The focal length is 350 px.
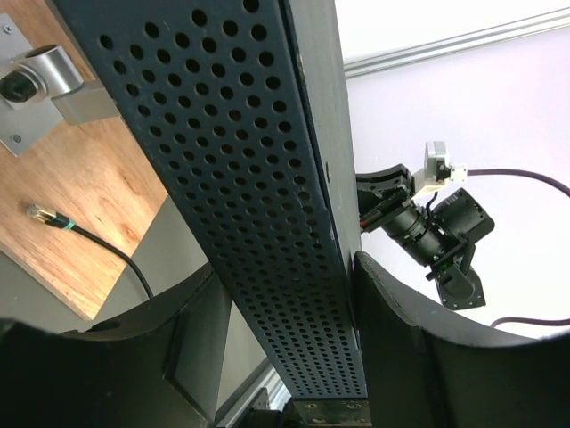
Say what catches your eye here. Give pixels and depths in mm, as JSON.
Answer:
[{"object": "metal cylinder mount", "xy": [45, 76], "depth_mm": 297}, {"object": "plug", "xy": [34, 211], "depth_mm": 322}]

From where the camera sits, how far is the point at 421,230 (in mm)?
488

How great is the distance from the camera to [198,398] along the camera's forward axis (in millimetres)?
96

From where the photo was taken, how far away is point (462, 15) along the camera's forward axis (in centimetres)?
80.2

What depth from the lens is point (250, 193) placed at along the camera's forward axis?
0.092 m

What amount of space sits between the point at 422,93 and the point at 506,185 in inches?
12.09

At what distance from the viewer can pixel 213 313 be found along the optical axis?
0.367 feet

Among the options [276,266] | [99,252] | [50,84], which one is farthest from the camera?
[99,252]

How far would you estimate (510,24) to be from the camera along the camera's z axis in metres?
0.803

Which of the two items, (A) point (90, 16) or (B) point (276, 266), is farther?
(B) point (276, 266)

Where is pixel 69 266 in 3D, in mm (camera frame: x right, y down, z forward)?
(-228, 53, 357)

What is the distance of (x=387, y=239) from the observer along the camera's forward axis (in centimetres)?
89.1

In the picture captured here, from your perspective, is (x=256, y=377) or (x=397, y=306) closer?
(x=397, y=306)

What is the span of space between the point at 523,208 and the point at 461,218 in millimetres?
481

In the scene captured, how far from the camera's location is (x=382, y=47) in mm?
875

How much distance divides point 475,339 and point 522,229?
94.4 centimetres

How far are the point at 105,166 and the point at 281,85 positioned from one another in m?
0.415

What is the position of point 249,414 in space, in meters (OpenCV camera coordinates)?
(-0.078, 0.390, 0.674)
